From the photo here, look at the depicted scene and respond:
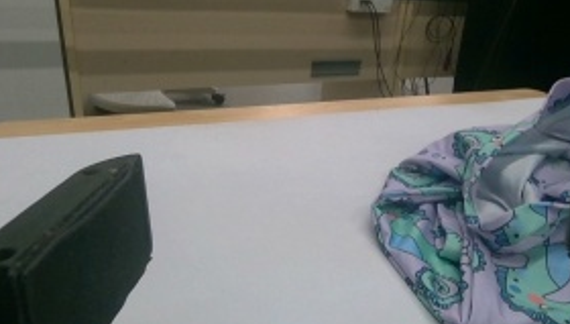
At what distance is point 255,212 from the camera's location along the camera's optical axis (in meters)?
0.306

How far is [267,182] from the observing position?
34.6 cm

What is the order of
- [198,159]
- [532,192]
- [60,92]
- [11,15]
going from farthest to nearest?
[60,92], [11,15], [198,159], [532,192]

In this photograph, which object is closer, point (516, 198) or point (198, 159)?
point (516, 198)

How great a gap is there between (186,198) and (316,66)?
137.5 centimetres

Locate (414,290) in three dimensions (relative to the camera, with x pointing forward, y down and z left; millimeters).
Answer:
(243, 71, -72)

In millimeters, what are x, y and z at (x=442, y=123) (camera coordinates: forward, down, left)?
(492, -44, -180)

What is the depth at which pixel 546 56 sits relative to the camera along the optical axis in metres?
1.321

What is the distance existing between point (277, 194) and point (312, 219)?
3.8 centimetres

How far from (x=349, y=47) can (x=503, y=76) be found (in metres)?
0.558

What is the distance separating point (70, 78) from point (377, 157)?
1193mm

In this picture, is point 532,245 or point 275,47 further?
point 275,47

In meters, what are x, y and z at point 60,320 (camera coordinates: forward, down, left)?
(0.065, 0.022, 0.032)

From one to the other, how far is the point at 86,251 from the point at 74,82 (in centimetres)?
141.1

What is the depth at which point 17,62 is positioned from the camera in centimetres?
122.8

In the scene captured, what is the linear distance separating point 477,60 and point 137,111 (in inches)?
54.54

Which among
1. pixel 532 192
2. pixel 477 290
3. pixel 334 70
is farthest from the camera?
pixel 334 70

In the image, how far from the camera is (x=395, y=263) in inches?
10.33

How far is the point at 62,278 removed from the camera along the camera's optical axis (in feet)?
0.215

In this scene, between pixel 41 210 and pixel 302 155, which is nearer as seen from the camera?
pixel 41 210

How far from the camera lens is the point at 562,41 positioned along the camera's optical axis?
4.171 feet

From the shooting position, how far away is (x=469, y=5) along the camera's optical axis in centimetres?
151.3

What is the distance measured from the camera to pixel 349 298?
23.6 centimetres
